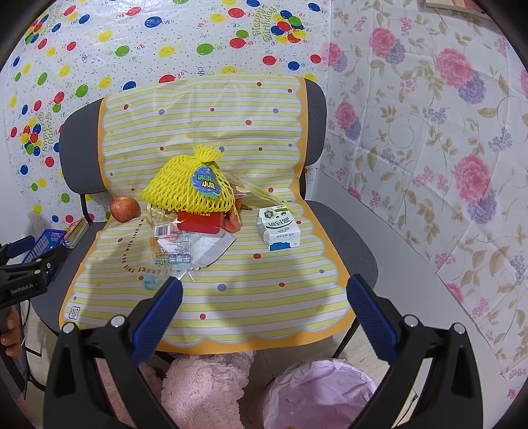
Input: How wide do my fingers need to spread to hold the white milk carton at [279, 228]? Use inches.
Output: 3.1 in
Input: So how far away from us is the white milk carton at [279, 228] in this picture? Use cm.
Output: 40.5 cm
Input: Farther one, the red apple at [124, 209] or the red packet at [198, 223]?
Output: The red apple
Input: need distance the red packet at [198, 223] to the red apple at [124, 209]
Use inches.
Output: 11.0 in
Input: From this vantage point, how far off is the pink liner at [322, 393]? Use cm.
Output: 36.9 cm
